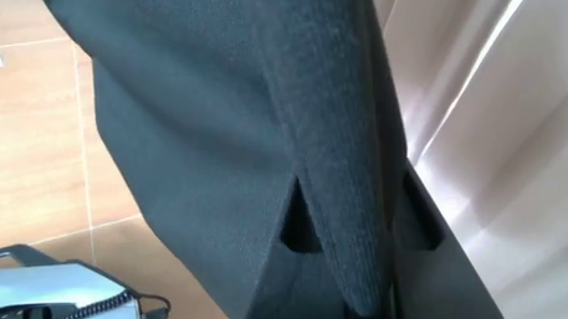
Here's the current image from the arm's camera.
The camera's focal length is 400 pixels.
distance from camera to point (x=86, y=155): 1.3 metres
point (x=18, y=96) observed depth: 1.4 metres
range point (x=481, y=161) to point (x=18, y=96): 1.5 metres
farther target (point (x=68, y=196), point (x=564, y=281)): Point (x=68, y=196)
estimated depth of point (x=114, y=310): 0.8 metres
range point (x=57, y=118) to point (x=86, y=155): 0.2 metres
